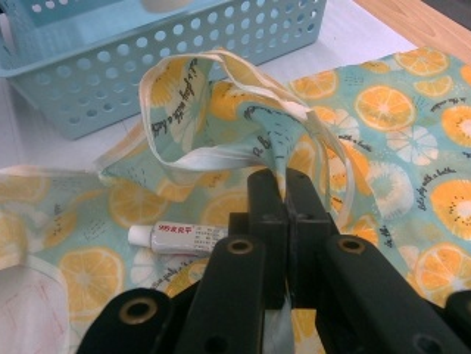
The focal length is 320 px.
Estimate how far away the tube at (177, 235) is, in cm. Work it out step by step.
Physical size ≈ 2.0 cm
Edge pixels: (176, 254), (178, 223)
Size in the image = √((178 - 176)² + (254 - 223)²) = 31 px
Depth = focal length · physical size / size in the image = 320 · 2.0 / 31 = 20.6 cm
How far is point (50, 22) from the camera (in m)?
0.372
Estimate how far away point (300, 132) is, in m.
0.122
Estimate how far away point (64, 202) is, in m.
0.231
